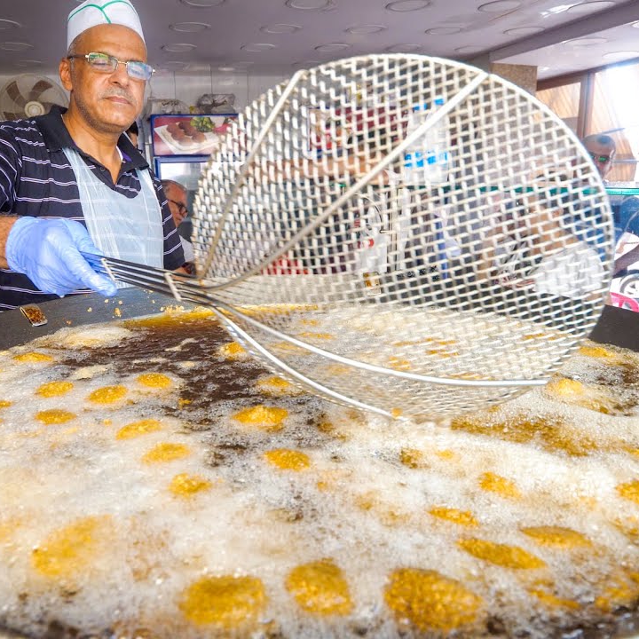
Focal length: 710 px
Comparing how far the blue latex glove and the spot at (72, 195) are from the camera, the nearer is the blue latex glove.
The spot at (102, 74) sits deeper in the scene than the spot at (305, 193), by 56 centimetres.
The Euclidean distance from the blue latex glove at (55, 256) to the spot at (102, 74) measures 61 centimetres.
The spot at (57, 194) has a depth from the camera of 143 centimetres.
